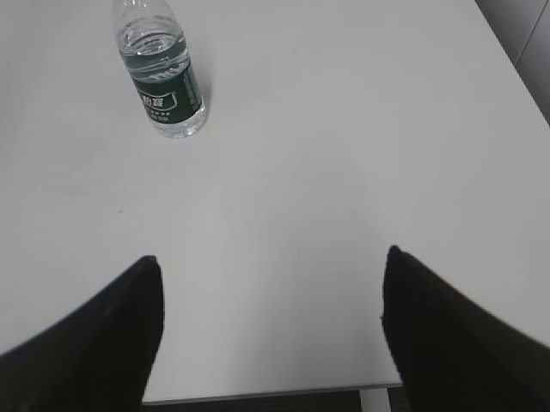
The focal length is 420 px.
lateral move to align with the bottle @ x=161, y=72:
3.6 in to the left
the bottle @ x=161, y=72 z-depth:
14.7 in
